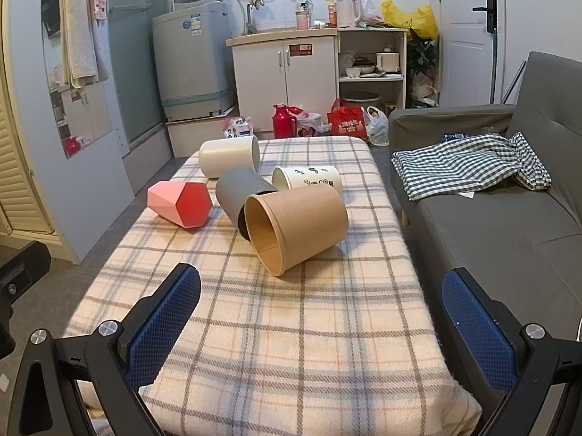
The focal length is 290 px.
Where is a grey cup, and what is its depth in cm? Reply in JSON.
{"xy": [241, 199], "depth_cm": 33.1}
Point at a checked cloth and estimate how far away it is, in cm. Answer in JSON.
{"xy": [469, 161], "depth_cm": 86.8}
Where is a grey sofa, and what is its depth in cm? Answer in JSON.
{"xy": [559, 206], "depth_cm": 68.8}
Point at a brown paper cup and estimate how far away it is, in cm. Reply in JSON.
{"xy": [297, 232], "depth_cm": 27.6}
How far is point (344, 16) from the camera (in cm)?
181.1
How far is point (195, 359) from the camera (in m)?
0.206
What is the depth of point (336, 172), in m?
0.406
